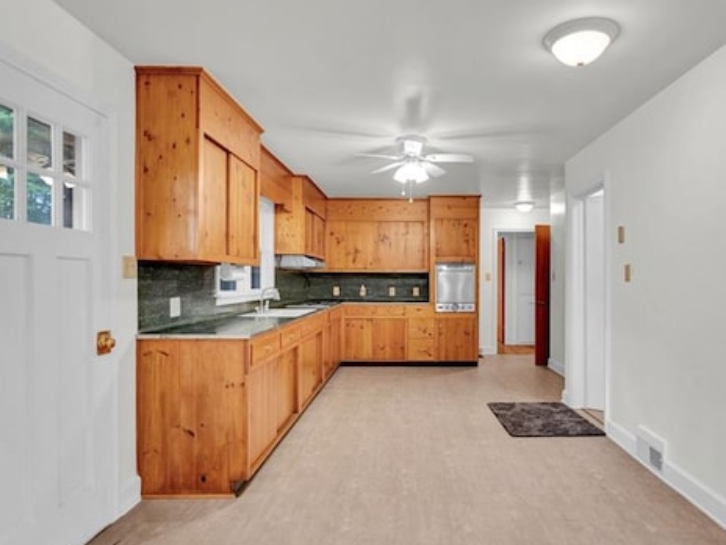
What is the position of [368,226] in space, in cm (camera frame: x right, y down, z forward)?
(11, -67, 701)

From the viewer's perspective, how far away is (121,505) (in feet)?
8.56

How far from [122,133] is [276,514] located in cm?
218

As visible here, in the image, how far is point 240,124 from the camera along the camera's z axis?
343cm

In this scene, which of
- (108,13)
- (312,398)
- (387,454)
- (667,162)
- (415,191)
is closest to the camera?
(108,13)

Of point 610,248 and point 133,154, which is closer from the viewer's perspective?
point 133,154

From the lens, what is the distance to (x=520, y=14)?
2054 millimetres

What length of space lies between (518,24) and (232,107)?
6.34 ft

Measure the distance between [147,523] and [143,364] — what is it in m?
0.82

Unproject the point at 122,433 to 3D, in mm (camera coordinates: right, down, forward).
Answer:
(-1261, 858, 2670)

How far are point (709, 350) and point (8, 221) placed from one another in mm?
3227

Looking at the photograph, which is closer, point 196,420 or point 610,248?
point 196,420

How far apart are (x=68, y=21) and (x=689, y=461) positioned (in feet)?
12.5

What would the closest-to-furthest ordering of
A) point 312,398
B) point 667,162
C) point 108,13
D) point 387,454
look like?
point 108,13
point 667,162
point 387,454
point 312,398

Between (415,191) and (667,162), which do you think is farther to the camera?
(415,191)

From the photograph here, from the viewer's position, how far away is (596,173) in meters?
3.78

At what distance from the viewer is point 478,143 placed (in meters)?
4.00

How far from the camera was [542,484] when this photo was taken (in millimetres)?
2703

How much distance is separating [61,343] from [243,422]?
39.1 inches

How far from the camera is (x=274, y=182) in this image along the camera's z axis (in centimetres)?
483

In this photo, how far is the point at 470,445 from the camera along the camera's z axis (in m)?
3.40

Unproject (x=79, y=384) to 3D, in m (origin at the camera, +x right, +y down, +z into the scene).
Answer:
(-1.31, 0.53, 2.38)

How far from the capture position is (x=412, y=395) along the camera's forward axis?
4.95 metres
